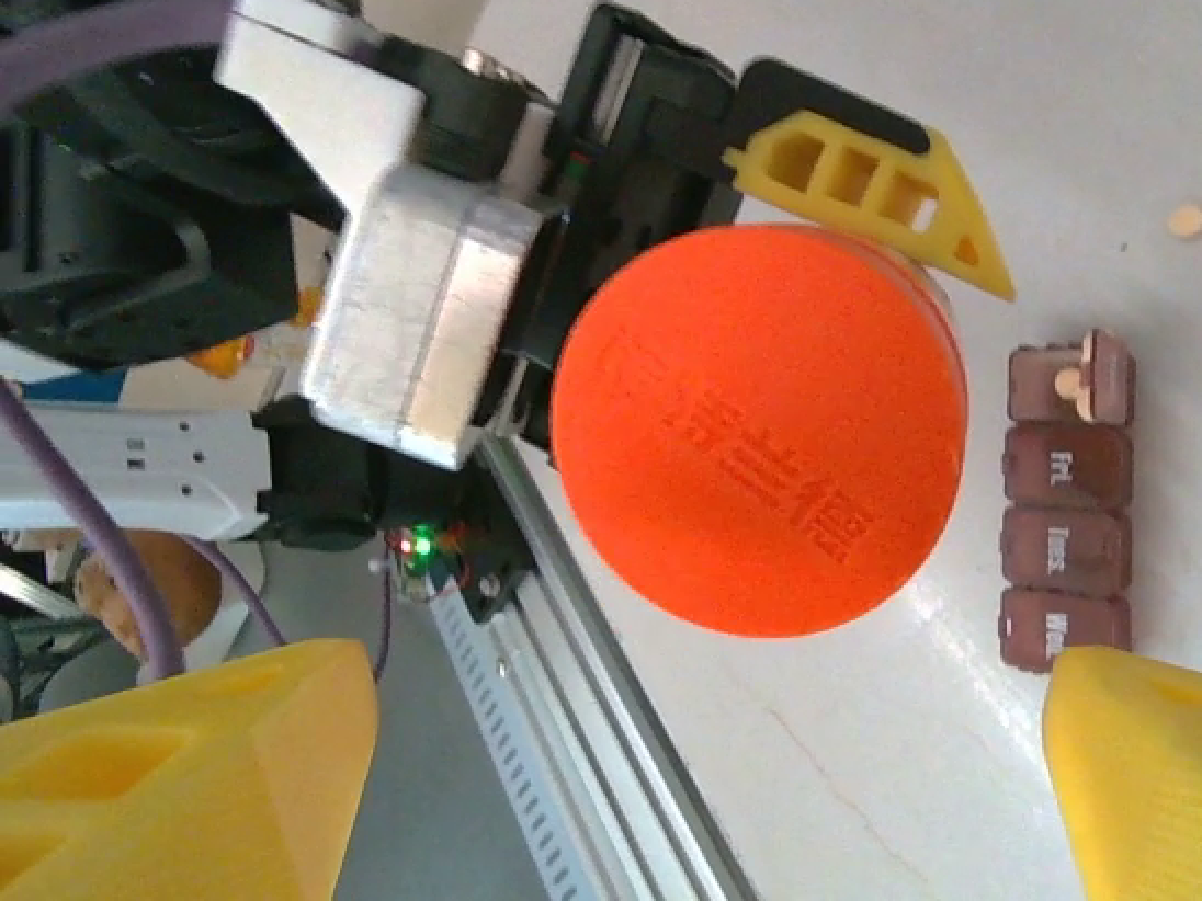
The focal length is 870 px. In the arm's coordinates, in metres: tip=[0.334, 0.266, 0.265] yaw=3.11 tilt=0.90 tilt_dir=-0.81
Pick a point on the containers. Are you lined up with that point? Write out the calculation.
Containers: pixel (1069, 507)
Going straight down, the gripper lands at: (783, 663)
Error right in the picture ≈ -0.041 m (as if seen from straight overhead; perspective puts the point's pixel right of the landing spot)
Error up in the picture ≈ 0.012 m
Picture right, in the arm's axes = (cos(yaw), sin(yaw)) = (cos(3.11), sin(3.11)) = (-1.000, 0.032)
Picture up, in the arm's axes = (-sin(yaw), cos(yaw)) = (-0.032, -1.000)
Move = error right × picture right + error up × picture up = -0.041 × (-1.000, 0.032) + 0.012 × (-0.032, -1.000) = (0.041, -0.013) m
Goal = tip + move = (0.334, 0.266) + (0.041, -0.013) = (0.375, 0.253) m
Length of the move = √(0.041² + (-0.013)²) = 0.043 m
Lined up (within 0.02 m)? 0.043 ≥ 0.02, so no
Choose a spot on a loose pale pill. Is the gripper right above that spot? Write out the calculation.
Loose pale pill: pixel (1187, 222)
Going straight down, the gripper lands at: (783, 663)
Error right in the picture ≈ -0.004 m
Error up in the picture ≈ 0.109 m
Picture right, in the arm's axes = (cos(yaw), sin(yaw)) = (cos(3.11), sin(3.11)) = (-1.000, 0.032)
Picture up, in the arm's axes = (-sin(yaw), cos(yaw)) = (-0.032, -1.000)
Move = error right × picture right + error up × picture up = -0.004 × (-1.000, 0.032) + 0.109 × (-0.032, -1.000) = (0.001, -0.109) m
Goal = tip + move = (0.334, 0.266) + (0.001, -0.109) = (0.335, 0.157) m
Length of the move = √(0.001² + (-0.109)²) = 0.109 m
Lined up (within 0.02 m)? 0.109 ≥ 0.02, so no
